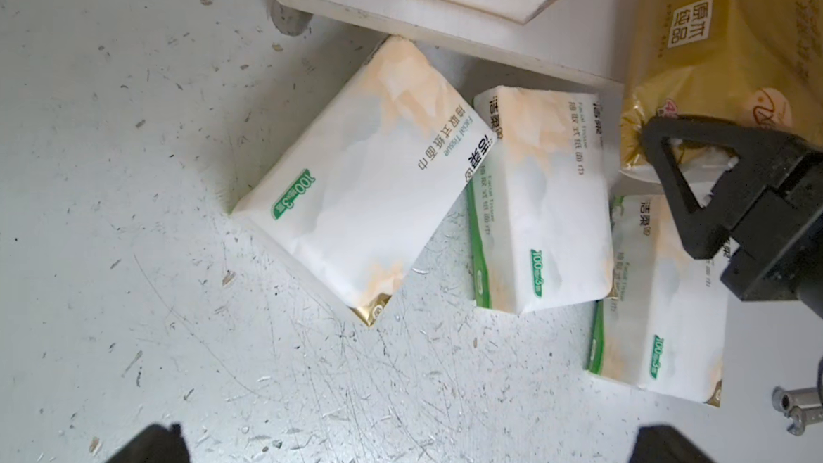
What's the span of the white tissue pack at (349, 205) along its longest direction? Roughly is fine. Say it as you would aloud. -> thirteen centimetres
How wide is the white tissue pack at (349, 205) from the gripper's point of view? Roughly is fine. Say it as you would aloud. -> nine centimetres
